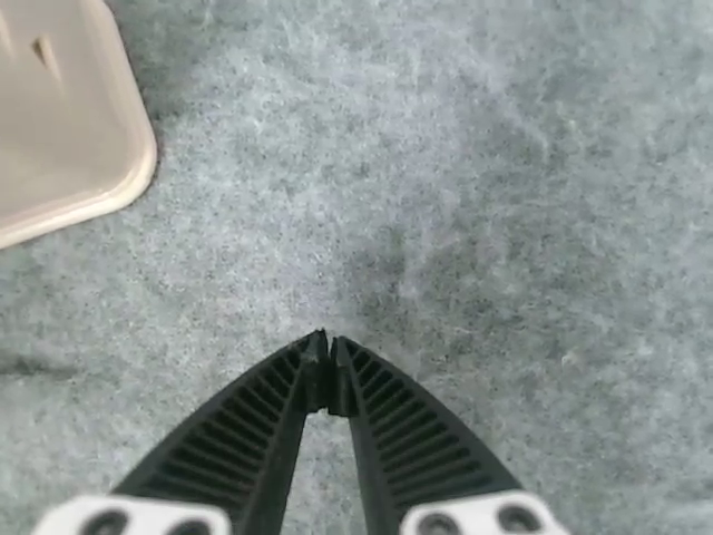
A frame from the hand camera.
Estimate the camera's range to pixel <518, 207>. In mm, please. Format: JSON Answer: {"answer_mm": 148}
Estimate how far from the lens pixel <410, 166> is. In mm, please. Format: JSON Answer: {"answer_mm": 150}
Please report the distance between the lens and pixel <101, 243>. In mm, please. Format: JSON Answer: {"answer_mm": 154}
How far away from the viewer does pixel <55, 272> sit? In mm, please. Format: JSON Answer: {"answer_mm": 154}
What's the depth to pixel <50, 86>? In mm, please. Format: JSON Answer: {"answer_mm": 105}
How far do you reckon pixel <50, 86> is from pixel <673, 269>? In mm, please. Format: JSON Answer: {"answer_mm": 165}
